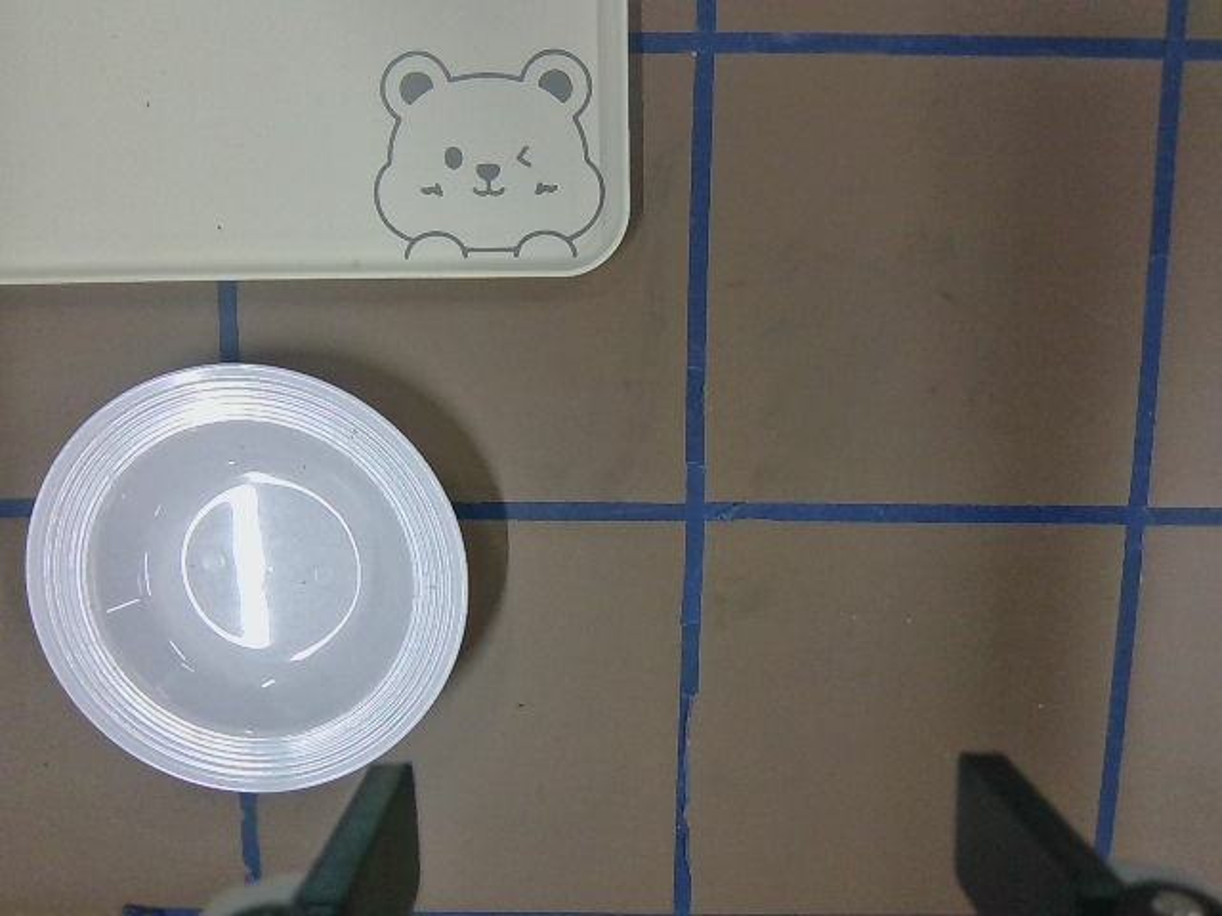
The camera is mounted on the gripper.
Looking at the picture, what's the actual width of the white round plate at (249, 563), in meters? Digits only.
0.22
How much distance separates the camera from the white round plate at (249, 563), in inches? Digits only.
19
